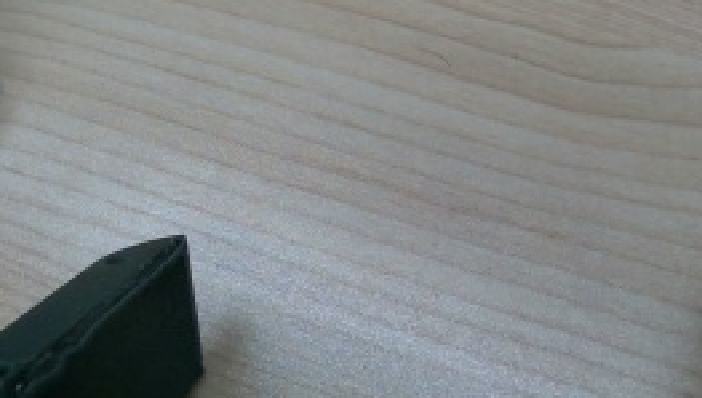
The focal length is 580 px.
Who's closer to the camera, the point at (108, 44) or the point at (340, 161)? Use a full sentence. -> Checking the point at (108, 44) against the point at (340, 161), the one with less depth is the point at (340, 161).
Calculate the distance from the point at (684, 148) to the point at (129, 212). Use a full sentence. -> Going straight from the point at (684, 148) to the point at (129, 212) covers 10.8cm.
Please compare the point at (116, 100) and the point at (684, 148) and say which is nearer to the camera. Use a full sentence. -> In the comparison between the point at (116, 100) and the point at (684, 148), the closer to the camera is the point at (684, 148).
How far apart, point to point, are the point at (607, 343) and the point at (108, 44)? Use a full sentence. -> As the crow flies, the point at (607, 343) to the point at (108, 44) is 12.0cm.
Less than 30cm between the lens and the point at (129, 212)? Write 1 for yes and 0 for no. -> 1
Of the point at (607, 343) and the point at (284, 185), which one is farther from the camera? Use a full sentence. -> In this photo, of the point at (284, 185) and the point at (607, 343), the more distant one is the point at (284, 185).
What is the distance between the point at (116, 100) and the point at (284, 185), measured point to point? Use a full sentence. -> Measured in 3D, the distance from the point at (116, 100) to the point at (284, 185) is 4.3cm.
